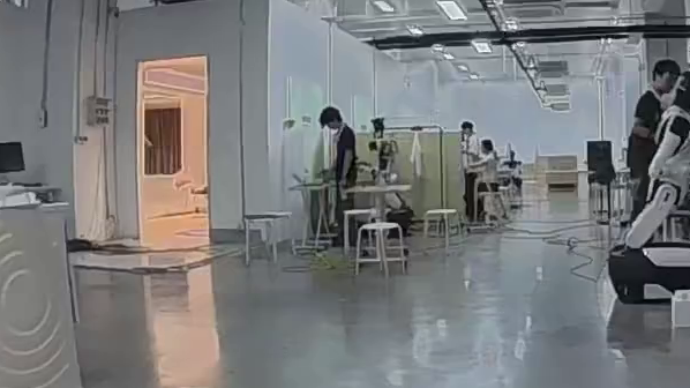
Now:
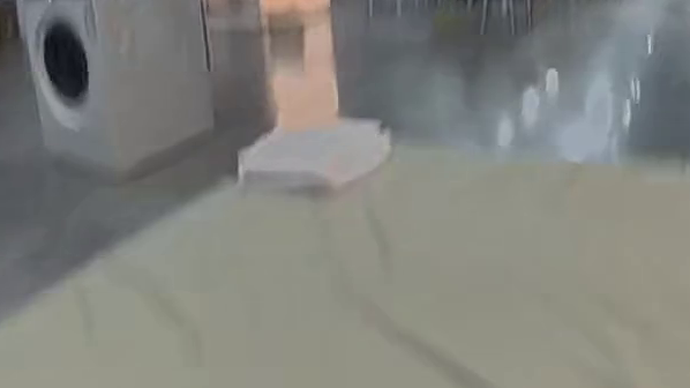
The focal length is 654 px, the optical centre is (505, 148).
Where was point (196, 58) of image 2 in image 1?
[63, 309]
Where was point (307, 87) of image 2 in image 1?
[188, 333]
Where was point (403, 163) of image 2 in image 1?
out of view
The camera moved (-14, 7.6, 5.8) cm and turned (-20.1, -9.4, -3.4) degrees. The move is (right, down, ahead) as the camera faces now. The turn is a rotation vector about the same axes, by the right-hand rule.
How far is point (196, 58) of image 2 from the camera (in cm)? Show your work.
Same point in image 1: (63, 309)
Lens distortion: too large to triangulate
Depth by eye ≈ 256.3 cm
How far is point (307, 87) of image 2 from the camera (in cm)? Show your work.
Same point in image 1: (188, 333)
Lens distortion: too large to triangulate
Depth by eye ≈ 390.8 cm
